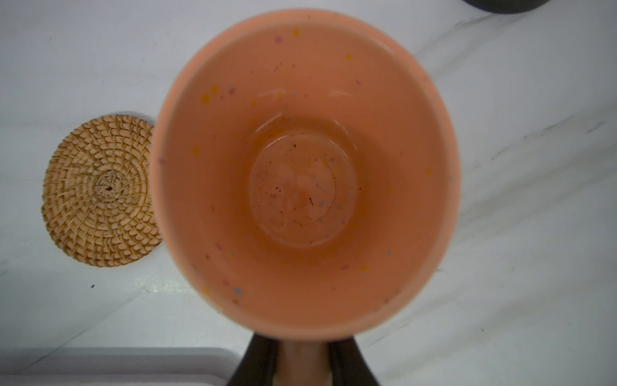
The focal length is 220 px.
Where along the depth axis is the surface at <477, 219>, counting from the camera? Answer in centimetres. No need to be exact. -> 16 centimetres
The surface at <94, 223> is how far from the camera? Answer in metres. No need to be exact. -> 0.16 metres
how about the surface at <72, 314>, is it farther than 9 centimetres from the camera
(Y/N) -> Y
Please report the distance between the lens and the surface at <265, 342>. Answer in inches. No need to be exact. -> 3 inches
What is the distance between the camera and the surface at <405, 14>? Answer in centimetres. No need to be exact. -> 17 centimetres
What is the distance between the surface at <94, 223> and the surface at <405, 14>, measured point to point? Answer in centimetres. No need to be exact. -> 28 centimetres
